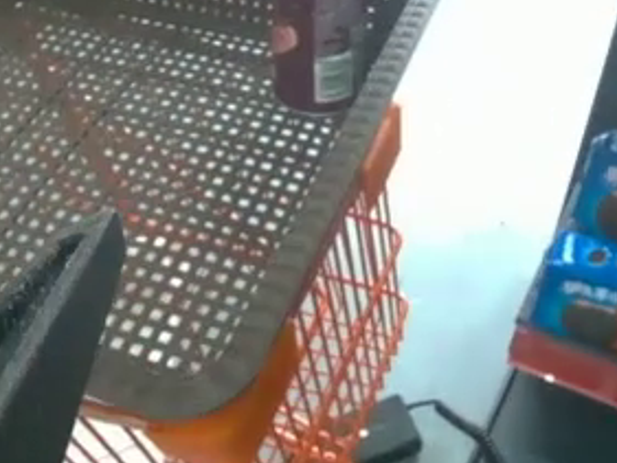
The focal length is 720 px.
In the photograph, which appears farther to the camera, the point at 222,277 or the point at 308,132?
the point at 308,132

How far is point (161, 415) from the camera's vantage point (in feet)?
0.949

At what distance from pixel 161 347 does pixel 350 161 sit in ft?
0.439

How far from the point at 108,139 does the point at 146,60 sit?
3.38 inches

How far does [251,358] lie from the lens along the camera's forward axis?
0.284 metres

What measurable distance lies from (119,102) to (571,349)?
0.480 m

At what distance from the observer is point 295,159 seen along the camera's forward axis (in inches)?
17.86

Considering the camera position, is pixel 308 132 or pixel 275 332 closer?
pixel 275 332

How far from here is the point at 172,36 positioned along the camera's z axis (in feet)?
1.807

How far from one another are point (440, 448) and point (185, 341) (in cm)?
91.5

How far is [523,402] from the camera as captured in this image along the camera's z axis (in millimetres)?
1124

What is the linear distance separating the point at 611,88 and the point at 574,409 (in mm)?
552

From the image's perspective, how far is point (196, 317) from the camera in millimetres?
377

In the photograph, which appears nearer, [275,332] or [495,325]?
[275,332]

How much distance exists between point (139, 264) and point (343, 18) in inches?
7.22

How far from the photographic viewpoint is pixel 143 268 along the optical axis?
402mm

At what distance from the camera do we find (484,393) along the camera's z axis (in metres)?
1.246

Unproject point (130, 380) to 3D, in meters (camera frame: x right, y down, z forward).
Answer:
(-0.075, 0.064, 0.306)

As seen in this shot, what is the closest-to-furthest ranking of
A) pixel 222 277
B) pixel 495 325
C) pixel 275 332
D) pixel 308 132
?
pixel 275 332 → pixel 222 277 → pixel 308 132 → pixel 495 325

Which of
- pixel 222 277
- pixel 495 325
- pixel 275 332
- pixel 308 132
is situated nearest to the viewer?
pixel 275 332

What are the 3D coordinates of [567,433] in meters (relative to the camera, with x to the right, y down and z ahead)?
(0.406, 0.316, 1.083)

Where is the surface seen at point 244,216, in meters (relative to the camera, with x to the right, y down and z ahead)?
(-0.037, -0.008, 0.424)

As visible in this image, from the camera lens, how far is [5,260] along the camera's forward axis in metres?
0.411
